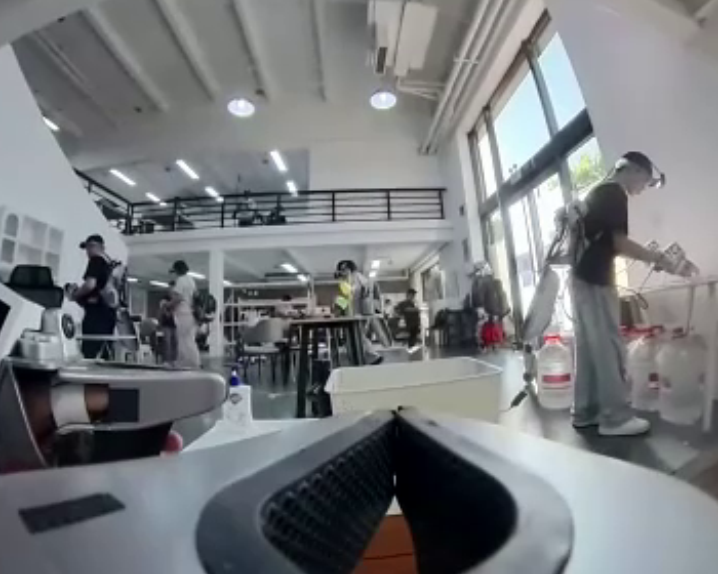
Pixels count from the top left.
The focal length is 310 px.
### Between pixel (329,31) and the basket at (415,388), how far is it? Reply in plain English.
6.09 metres or so.

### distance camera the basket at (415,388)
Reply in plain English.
It's roughly 0.55 metres from the lens.

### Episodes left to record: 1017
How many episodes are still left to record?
1017 episodes

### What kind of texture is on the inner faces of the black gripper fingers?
A bumpy, grid-like texture

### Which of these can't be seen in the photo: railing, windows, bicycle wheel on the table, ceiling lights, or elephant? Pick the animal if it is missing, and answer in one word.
Elephant

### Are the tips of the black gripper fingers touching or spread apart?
The tips of the gripper fingers are touching, so it looks closed.

